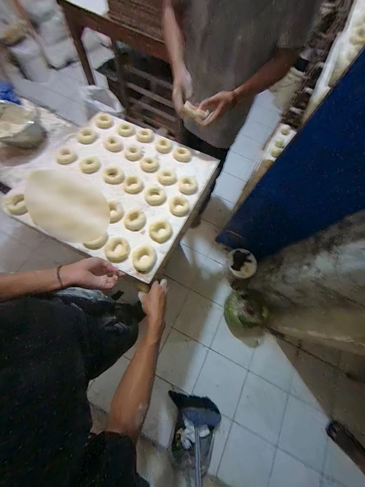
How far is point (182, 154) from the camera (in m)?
0.700
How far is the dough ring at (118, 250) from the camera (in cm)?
51.1
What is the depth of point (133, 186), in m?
0.618
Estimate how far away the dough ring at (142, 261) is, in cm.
50.1
